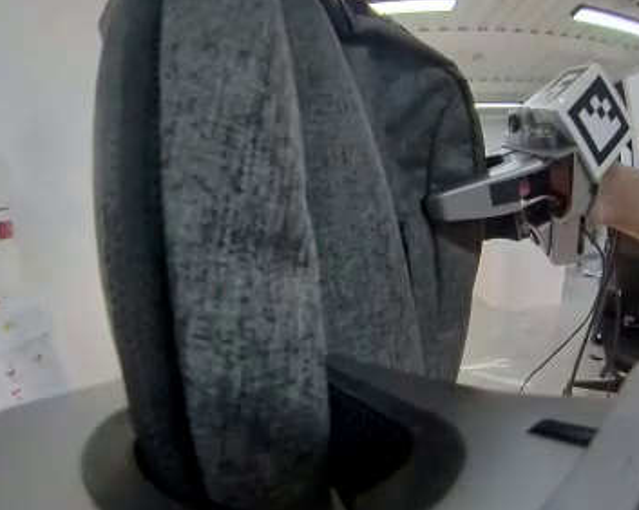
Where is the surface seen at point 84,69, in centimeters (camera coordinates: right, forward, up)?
(-112.5, 83.0, 91.5)

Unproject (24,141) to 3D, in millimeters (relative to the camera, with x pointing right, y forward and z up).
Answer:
(-1152, 623, 428)

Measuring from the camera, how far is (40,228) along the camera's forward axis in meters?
0.754

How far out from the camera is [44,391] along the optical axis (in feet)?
1.939

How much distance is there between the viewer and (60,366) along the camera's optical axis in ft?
2.213

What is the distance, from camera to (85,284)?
1.011 metres

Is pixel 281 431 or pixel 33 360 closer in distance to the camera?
pixel 281 431

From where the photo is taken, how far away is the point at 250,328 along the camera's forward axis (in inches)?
2.44

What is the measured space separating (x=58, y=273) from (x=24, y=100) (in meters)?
0.786

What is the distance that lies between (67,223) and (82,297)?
0.368 meters

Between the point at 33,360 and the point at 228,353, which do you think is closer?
the point at 228,353

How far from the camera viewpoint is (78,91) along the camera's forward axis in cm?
83.3

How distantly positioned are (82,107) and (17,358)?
116.1 centimetres

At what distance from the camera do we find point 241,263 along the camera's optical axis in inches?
2.40

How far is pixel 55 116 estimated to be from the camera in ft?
2.433

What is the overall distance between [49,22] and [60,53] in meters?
0.169

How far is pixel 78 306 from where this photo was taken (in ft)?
3.164

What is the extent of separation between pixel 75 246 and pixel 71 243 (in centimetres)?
2.7

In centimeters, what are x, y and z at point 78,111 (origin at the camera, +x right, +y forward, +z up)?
(-112.2, 85.8, 67.7)

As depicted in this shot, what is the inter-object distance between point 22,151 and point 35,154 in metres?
0.061
